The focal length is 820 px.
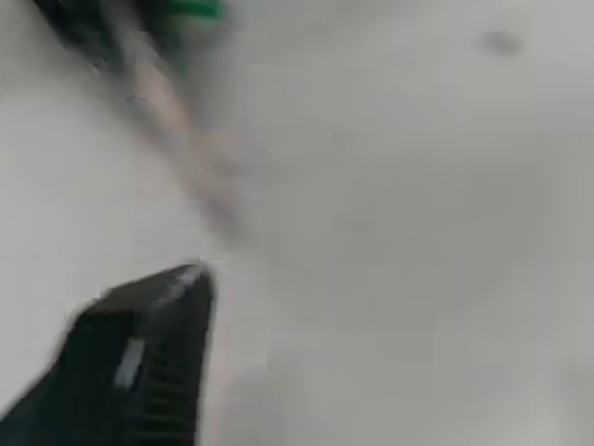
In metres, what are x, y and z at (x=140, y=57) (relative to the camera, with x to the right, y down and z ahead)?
(-0.027, -0.029, 0.142)

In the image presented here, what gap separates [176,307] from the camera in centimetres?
8.4

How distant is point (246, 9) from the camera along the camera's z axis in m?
0.178

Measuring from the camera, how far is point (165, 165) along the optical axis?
15.8 centimetres

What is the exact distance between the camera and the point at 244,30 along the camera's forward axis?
0.175 meters

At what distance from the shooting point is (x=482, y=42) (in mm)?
172

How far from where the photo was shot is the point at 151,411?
7.4 cm

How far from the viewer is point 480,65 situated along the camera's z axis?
0.169 m

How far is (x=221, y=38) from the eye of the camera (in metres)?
0.174

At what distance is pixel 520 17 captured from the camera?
0.175 metres
